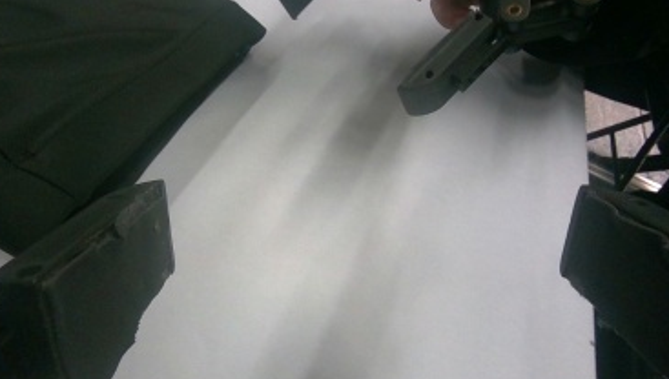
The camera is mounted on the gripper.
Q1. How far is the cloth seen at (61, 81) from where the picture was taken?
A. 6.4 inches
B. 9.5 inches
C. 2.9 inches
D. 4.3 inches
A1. A.

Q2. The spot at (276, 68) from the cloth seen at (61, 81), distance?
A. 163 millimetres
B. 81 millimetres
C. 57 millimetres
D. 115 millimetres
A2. D.

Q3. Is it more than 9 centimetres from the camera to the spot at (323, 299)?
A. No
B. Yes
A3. B.

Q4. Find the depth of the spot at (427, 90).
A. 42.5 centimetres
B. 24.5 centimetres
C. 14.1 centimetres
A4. C.

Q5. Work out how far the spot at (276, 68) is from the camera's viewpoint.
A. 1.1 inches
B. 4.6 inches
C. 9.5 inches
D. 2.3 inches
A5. C.

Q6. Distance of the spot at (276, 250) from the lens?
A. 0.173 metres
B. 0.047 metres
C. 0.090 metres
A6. A.

